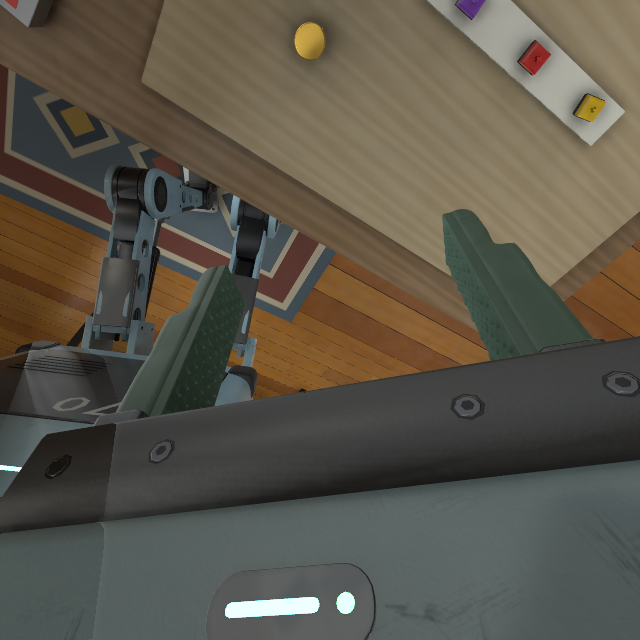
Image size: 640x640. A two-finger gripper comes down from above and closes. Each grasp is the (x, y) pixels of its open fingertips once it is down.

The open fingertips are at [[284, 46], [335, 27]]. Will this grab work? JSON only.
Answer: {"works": true}

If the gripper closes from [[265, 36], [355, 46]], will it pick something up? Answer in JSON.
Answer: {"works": true}

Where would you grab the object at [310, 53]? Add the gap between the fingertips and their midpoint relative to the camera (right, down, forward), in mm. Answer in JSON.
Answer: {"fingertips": [[289, 11], [330, 67]], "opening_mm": 43, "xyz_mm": [-7, -201, 284]}

